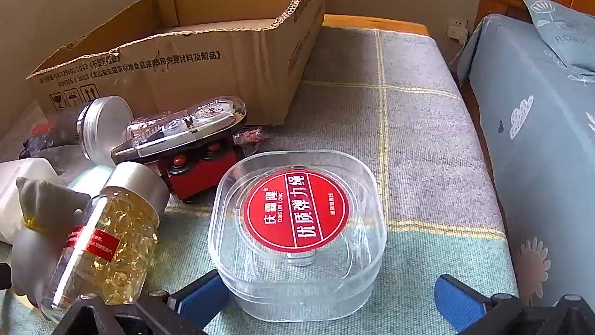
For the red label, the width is 0.042m.
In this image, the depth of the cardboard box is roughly 0.174m.
